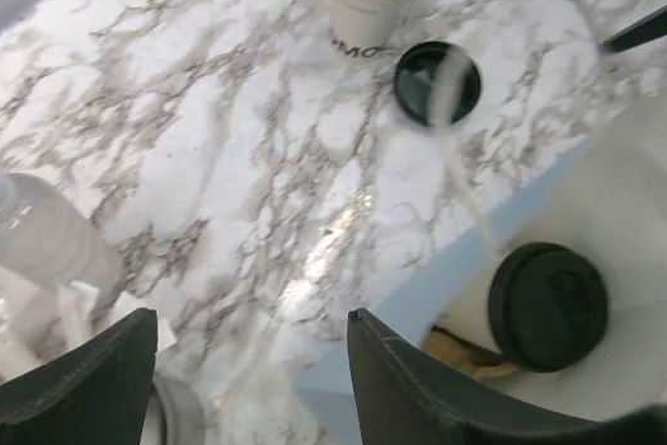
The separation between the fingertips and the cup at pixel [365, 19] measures 417 mm.
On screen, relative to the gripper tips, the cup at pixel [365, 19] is higher.
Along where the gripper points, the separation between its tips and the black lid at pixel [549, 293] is 113 mm.
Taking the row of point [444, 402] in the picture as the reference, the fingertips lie above it.
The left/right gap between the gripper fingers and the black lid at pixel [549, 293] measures 194 mm to the right.
